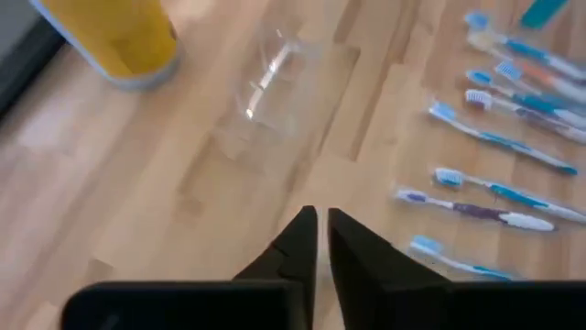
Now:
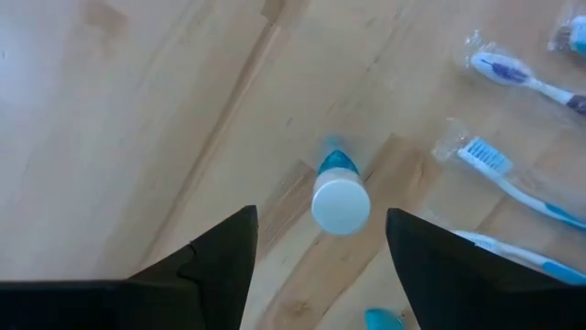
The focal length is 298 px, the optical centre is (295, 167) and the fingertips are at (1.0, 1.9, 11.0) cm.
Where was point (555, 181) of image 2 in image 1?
[470, 251]
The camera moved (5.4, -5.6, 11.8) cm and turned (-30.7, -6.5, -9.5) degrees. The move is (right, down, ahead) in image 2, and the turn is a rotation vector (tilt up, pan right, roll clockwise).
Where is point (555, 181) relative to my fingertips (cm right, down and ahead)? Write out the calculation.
In image 1: (470, 251)
Lens distortion: small
With the camera's turn undone = (470, 251) rotated by (30.7, 6.5, 9.5) degrees = (509, 121)
Disparity in y = 121 - 181 = -60 px
Pixels from centre = 121 - 167 = -46 px
Depth = (focal length * move down - pixels from centre * move ahead) / disparity = (298 * (-5.6) - (-46) * 11.8) / (-60) = (-1668.8 - (-542.8)) / (-60) = -1126 / (-60) = 18.8 cm
Right of the camera ~ 16.7 cm
Down from the camera ~ 0.8 cm
Offset = (right, down, depth) - fingertips = (16.7, 0.8, 18.8) - (1.0, 1.9, 11.0) = (15.7, -1.1, 7.8) cm
Between the fingers? no
